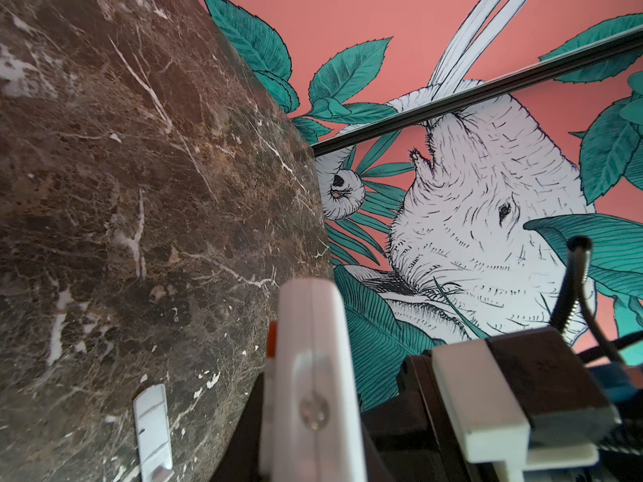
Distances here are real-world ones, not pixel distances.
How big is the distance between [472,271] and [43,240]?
846 mm

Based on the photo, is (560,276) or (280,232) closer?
(280,232)

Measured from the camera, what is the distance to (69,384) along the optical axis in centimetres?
14.8

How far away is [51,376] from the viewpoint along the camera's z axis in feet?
0.46

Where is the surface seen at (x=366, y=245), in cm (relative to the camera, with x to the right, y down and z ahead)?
(13.4, 1.0, 85.7)

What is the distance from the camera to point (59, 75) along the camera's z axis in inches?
6.60

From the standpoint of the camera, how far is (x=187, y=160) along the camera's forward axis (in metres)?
0.28

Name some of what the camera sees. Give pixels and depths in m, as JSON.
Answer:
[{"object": "white bar", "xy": [308, 358], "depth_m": 0.065}, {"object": "marble table", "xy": [66, 209], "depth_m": 0.160}]

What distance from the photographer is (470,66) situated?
708 mm

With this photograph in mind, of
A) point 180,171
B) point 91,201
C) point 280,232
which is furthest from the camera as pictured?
point 280,232

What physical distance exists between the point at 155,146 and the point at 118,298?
134 mm

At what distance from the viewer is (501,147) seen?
0.78m

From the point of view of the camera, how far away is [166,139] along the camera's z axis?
0.832 feet

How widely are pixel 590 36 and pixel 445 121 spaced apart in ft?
1.10

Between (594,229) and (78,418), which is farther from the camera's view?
(594,229)

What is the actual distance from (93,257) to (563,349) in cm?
25.1

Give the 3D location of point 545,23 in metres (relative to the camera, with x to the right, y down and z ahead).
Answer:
(0.491, -0.447, 0.628)

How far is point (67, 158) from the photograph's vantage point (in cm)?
16.5
